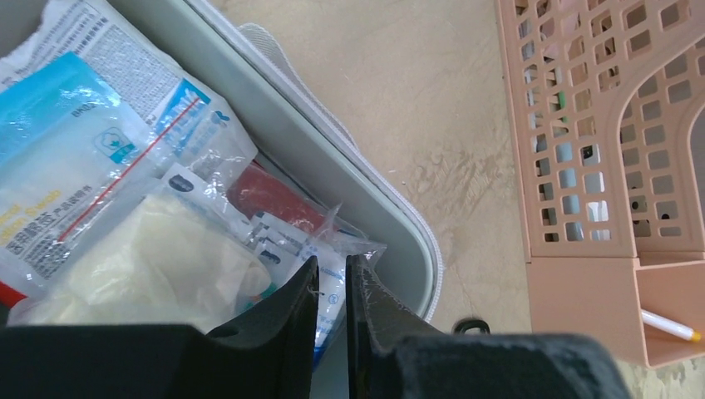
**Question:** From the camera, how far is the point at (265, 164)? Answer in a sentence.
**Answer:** From where the picture was taken, the point at (265, 164) is about 22.1 centimetres away.

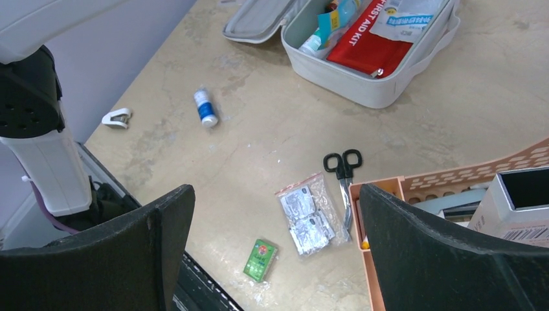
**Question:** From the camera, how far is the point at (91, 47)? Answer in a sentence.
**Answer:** From where the picture was taken, the point at (91, 47) is about 64.7 centimetres away.

